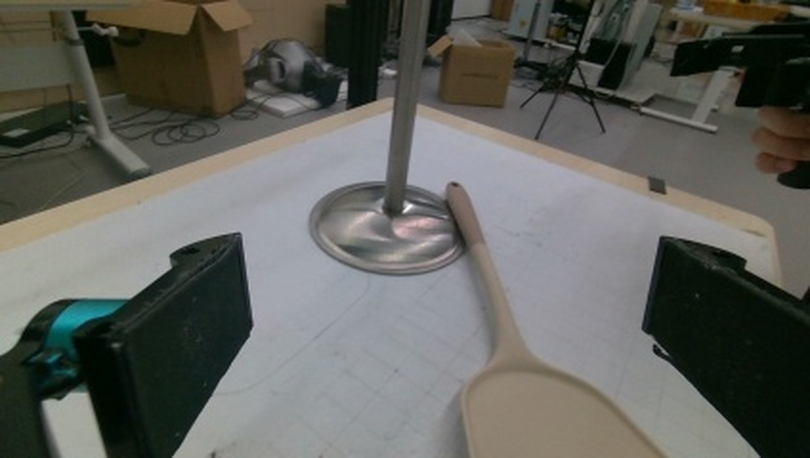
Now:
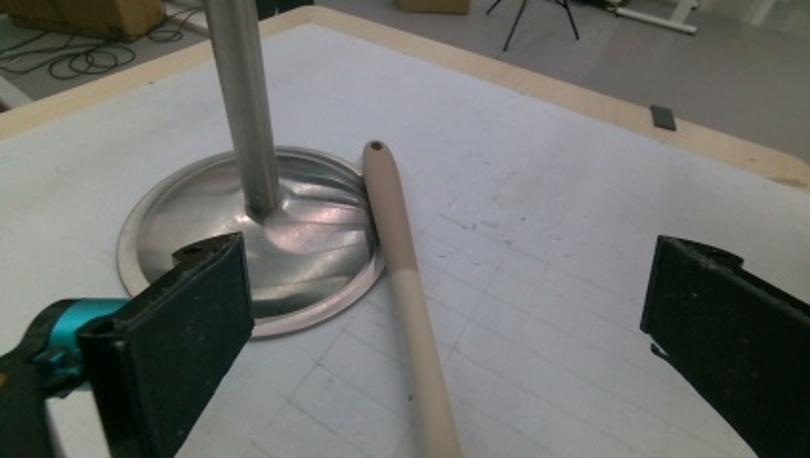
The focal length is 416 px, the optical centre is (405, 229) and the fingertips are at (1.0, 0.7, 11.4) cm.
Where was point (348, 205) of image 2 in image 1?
[436, 218]
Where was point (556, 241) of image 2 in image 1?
[572, 246]
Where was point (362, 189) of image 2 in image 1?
[446, 207]
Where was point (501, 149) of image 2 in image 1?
[535, 194]
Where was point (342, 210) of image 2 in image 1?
[433, 221]
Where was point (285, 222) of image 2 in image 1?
[400, 223]
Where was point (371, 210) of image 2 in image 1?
[451, 221]
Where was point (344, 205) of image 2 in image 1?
[434, 218]
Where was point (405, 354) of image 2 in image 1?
[479, 289]
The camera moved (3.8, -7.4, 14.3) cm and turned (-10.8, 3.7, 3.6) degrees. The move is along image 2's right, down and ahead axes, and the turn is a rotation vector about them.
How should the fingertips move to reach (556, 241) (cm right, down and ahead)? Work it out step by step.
Same point in image 1: (572, 246)
Lens distortion: small
With the camera's turn undone = (572, 246) rotated by (10.8, -3.7, -3.6) degrees = (542, 158)
Disparity in y = 158 - 241 = -83 px
Pixels from centre = 158 - 229 = -71 px
Depth = (focal length * move down - pixels from centre * move ahead) / disparity = (416 * (-7.4) - (-71) * 14.3) / (-83) = (-3078.4 - (-1015.3)) / (-83) = -2063.1 / (-83) = 24.9 cm
Right of the camera = (x - centre x) * depth / focal length = (556 - 405) * 24.9 / 416 = 9.0 cm
Down from the camera = (y - centre y) * depth / focal length = (241 - 229) * 24.9 / 416 = 0.7 cm
From the fingertips = (right, down, depth) - fingertips = (9.0, 0.7, 24.9) - (1.0, 0.7, 11.4) = (8.0, 0.0, 13.5) cm
Would closing now pinch that exact spot? no
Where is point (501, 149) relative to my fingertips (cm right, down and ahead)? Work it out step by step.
Same point in image 1: (535, 194)
Lens distortion: small
With the camera's turn undone = (535, 194) rotated by (10.8, -3.7, -3.6) degrees = (505, 107)
Disparity in y = 107 - 149 = -42 px
Pixels from centre = 107 - 229 = -122 px
Depth = (focal length * move down - pixels from centre * move ahead) / disparity = (416 * (-7.4) - (-122) * 14.3) / (-42) = (-3078.4 - (-1744.6)) / (-42) = -1333.8 / (-42) = 31.8 cm
Right of the camera = (x - centre x) * depth / focal length = (501 - 405) * 31.8 / 416 = 7.3 cm
Down from the camera = (y - centre y) * depth / focal length = (149 - 229) * 31.8 / 416 = -6.1 cm
From the fingertips = (right, down, depth) - fingertips = (7.3, -6.1, 31.8) - (1.0, 0.7, 11.4) = (6.3, -6.8, 20.4) cm
Would closing now pinch that exact spot? no
